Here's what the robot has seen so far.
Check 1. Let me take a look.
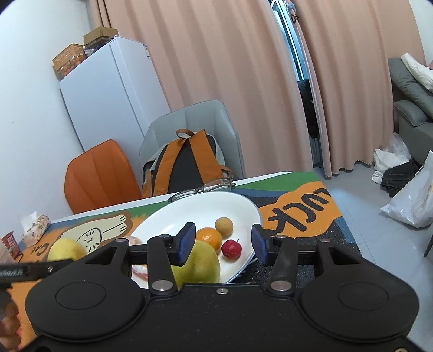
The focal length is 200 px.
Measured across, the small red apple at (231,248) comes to 2.5 cm.
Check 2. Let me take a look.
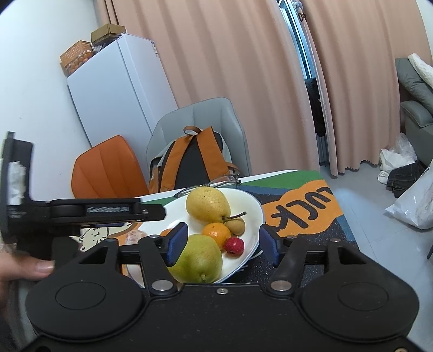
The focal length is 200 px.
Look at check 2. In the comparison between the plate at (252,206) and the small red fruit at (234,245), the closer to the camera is the small red fruit.
